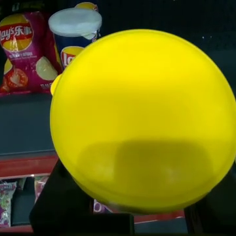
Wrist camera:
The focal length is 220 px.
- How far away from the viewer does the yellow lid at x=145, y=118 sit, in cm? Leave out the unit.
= 6.9
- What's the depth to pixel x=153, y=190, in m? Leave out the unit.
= 0.063
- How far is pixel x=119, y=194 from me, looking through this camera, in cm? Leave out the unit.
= 6.3
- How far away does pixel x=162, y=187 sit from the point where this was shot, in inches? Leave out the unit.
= 2.5
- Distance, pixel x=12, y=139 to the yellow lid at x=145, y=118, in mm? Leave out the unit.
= 404
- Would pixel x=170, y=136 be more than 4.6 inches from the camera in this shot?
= No
